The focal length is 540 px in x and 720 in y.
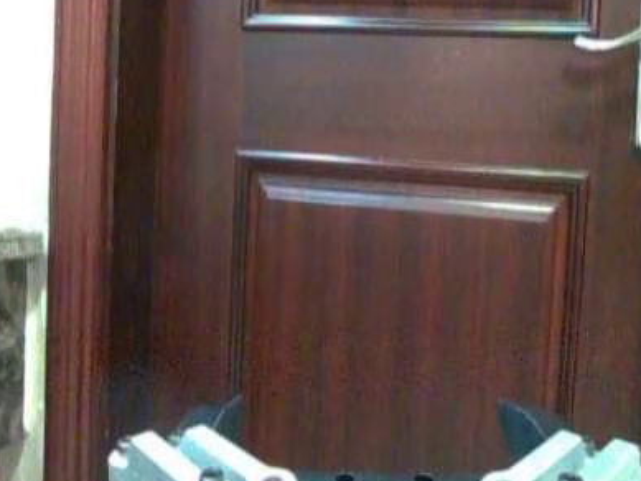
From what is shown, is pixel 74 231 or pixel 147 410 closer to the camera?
pixel 74 231

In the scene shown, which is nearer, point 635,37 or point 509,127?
point 635,37

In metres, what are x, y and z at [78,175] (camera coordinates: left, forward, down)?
(0.283, 0.641, -0.058)

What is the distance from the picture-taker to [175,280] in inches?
29.08

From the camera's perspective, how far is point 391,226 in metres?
0.678

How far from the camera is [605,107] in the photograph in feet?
2.035

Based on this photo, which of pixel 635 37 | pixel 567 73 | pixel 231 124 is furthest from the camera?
pixel 231 124

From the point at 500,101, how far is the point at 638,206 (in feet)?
0.615

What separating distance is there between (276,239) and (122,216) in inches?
7.52

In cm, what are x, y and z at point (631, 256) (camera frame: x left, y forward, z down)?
(-37.2, 61.7, 1.4)

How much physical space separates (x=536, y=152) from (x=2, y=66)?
665mm

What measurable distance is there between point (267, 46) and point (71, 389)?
15.74 inches

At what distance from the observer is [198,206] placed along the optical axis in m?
0.731

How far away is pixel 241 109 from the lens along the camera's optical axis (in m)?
0.718

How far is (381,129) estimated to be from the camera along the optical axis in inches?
26.74

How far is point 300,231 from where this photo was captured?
70.3 centimetres

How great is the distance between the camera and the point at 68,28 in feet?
2.112

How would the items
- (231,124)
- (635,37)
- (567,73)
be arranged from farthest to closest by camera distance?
(231,124)
(567,73)
(635,37)

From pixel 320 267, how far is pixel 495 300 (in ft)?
0.731

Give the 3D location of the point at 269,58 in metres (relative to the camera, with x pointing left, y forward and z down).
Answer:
(0.066, 0.709, -0.181)

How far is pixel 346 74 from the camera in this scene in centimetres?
68.8

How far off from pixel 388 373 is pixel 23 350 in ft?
1.464

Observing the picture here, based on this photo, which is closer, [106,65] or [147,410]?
[106,65]
